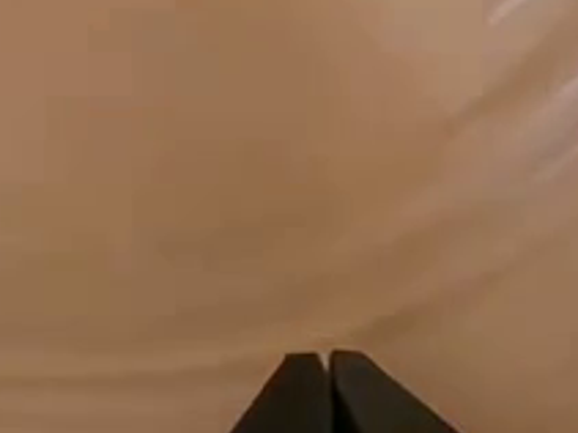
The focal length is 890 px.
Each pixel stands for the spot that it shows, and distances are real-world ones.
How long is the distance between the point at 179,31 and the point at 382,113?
26 mm

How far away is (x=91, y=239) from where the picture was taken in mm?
112

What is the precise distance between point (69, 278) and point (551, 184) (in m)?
0.062

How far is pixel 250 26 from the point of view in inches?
4.11

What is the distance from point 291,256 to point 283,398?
2.6 cm

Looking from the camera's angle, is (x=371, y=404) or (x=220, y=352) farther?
(x=220, y=352)

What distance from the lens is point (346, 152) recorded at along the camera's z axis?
0.110 m

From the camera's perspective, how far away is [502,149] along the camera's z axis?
11.3cm

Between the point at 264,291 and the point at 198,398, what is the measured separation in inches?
0.68

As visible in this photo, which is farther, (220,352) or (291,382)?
(220,352)

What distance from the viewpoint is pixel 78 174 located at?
109 mm

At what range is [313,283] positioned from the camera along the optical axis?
0.115 meters

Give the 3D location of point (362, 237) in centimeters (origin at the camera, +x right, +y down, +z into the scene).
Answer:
(0.9, 0.3, 11.4)

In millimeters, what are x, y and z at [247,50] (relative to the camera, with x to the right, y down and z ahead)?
(-5, -19, 105)

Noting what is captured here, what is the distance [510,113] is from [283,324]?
38 millimetres

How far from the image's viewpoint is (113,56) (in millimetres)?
105

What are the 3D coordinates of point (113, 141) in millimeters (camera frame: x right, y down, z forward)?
(-21, -9, 108)

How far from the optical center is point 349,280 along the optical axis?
11.5cm

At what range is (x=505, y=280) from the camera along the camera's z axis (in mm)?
117

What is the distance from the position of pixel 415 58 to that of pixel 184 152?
0.096ft
